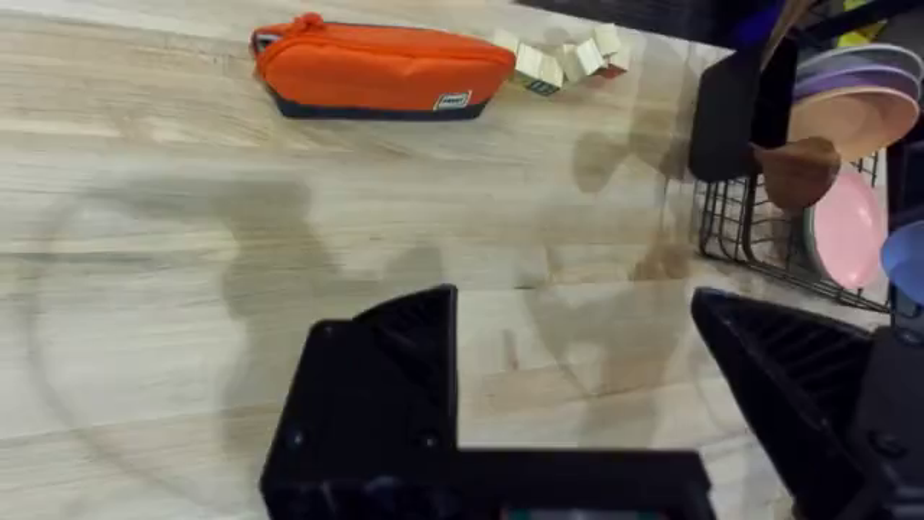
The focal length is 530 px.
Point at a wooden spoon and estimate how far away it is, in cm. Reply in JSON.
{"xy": [800, 165], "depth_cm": 47.7}
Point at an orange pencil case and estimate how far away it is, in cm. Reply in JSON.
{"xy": [344, 71], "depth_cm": 42.6}
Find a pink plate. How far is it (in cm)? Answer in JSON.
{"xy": [845, 215], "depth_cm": 80.2}
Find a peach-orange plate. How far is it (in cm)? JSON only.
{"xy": [861, 116], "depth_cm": 67.9}
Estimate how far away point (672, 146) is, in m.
0.69
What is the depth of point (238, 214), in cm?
46.4
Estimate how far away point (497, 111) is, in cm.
57.7
